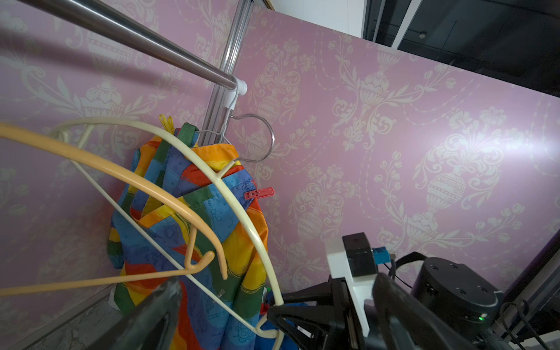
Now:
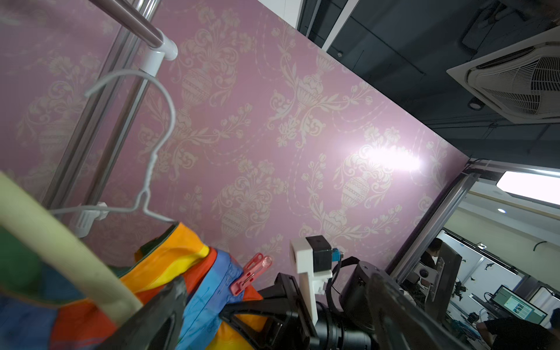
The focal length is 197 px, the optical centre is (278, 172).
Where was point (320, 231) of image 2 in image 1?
[403, 237]
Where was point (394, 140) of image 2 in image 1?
[497, 122]
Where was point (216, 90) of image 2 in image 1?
[284, 110]
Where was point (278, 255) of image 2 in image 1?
hidden
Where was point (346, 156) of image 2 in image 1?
[427, 151]
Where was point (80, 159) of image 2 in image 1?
hidden
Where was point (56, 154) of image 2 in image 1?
hidden
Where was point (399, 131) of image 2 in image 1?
[504, 110]
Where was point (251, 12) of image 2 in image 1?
[308, 35]
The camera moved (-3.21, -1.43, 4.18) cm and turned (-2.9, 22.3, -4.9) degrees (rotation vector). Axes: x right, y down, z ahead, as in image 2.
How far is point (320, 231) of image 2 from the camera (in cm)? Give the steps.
In image 1: (403, 237)
Lens distortion: small
Without the rotation = (403, 237) rotated by (2.9, -22.3, 4.9) degrees = (308, 224)
Shift in x = 308 − 320 = -12 px
Pixels from centre = 308 − 278 = 30 px
Depth = (focal length × move right − pixels from centre × move ahead) ÷ shift = (197 × (-3.21) − 30 × 4.18) ÷ (-12) = (-632.37 − 125.4) ÷ (-12) = -757.77 ÷ (-12) = 63.1 cm
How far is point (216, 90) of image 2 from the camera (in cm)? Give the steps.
In image 1: (284, 110)
Lens distortion: small, but non-square pixels can throw off triangulation
Depth by eye ≈ 55.7 cm
